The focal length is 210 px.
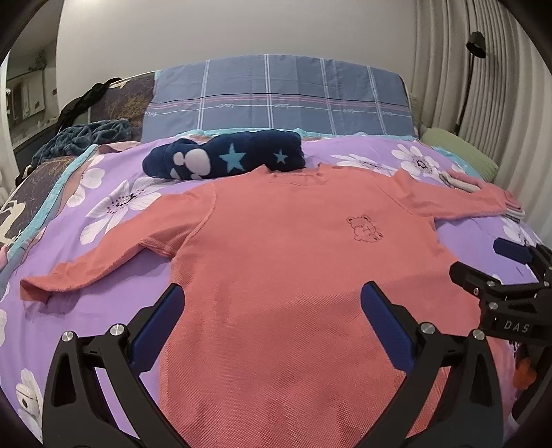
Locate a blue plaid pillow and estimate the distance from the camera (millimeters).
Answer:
(276, 93), 866 millimeters

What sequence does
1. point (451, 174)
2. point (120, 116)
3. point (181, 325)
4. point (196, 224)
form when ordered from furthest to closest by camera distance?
1. point (120, 116)
2. point (451, 174)
3. point (196, 224)
4. point (181, 325)

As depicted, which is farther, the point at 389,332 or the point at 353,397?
the point at 353,397

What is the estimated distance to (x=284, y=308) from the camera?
187mm

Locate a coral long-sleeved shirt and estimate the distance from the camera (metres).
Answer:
(276, 262), 0.233 metres

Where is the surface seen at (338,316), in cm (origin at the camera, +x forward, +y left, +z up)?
(18.0, -6.0, -8.6)

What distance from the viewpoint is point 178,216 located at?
27.8 centimetres

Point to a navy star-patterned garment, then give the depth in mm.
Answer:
(224, 159), 399 mm

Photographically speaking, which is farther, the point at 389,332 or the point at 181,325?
the point at 181,325

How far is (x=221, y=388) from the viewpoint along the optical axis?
12.6 centimetres

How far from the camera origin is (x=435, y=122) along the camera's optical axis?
1027 millimetres

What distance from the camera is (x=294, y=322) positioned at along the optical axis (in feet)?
0.58

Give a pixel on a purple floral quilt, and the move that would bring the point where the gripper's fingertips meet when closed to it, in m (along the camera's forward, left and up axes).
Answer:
(114, 276), offset (0.076, 0.200, -0.030)

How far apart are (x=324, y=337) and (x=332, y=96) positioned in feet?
3.63

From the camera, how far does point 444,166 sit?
2.029 feet

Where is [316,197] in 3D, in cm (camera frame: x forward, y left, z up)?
(33.4, -6.8, 4.3)

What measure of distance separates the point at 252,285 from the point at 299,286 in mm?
48

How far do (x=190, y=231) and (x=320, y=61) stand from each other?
1.15 m

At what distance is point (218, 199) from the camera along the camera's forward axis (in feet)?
1.06

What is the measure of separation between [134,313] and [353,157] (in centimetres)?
59.0

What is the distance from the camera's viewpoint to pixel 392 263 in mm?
231
